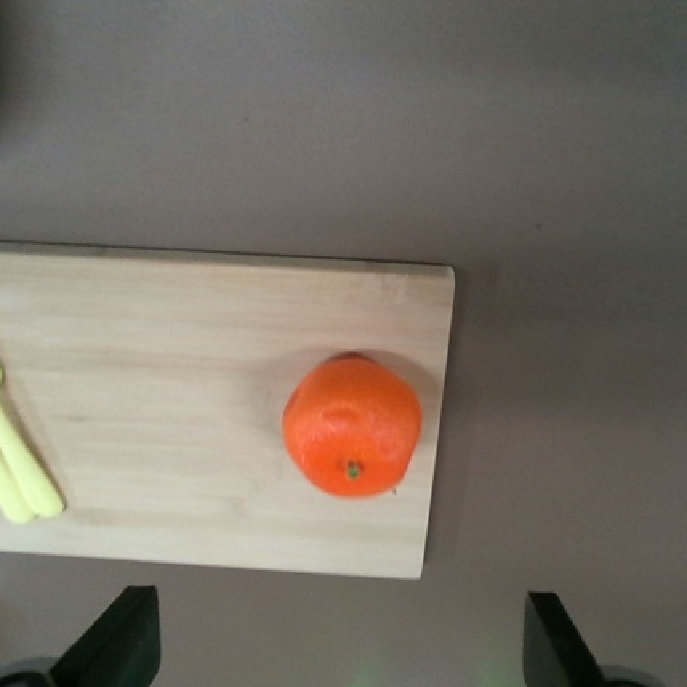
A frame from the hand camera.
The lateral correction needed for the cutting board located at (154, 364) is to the left.
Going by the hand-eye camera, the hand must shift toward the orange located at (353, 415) up.
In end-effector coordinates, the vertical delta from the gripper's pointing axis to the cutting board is 6.1 cm up.
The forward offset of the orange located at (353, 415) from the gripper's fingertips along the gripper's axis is 14.4 cm.
